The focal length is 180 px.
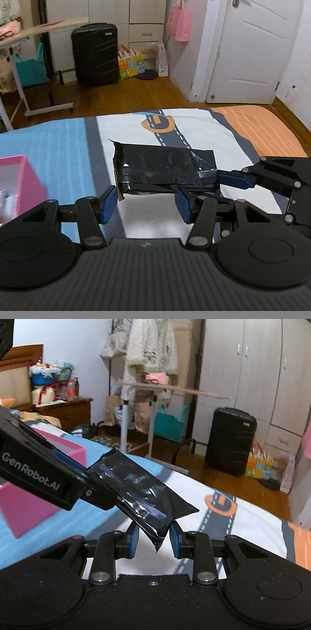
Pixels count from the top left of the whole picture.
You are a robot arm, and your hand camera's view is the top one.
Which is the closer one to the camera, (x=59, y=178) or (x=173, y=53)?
(x=59, y=178)

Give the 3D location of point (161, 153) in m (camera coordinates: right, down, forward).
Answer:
(0.006, -0.002, 0.179)

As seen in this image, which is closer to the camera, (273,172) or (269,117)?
(273,172)

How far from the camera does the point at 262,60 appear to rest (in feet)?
3.76

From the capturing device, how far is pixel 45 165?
0.33 meters

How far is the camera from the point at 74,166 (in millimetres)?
337

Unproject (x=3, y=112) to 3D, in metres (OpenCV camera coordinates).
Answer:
(-0.783, -0.217, 0.659)

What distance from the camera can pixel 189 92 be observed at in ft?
4.38

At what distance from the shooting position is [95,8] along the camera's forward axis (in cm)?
103.3

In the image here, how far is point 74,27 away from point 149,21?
682 millimetres

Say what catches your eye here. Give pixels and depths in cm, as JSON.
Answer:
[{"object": "rolling side table", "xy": [36, 30], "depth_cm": 52.3}, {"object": "white door", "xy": [255, 47], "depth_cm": 105.0}, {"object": "open pink box", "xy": [25, 182], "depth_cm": 19.7}, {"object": "bed sheet", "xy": [190, 126], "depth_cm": 44.9}, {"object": "black suitcase", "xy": [94, 52], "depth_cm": 115.3}, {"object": "shiny black snack packet", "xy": [164, 167], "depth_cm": 17.2}]

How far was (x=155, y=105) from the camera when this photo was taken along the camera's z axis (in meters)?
1.29

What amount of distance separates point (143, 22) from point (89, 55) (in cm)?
60.8

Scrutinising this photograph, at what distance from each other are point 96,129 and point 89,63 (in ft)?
3.60

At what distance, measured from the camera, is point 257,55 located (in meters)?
1.10

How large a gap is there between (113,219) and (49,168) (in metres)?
0.17

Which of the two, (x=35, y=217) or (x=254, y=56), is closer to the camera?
(x=35, y=217)

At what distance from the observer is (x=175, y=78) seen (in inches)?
59.25
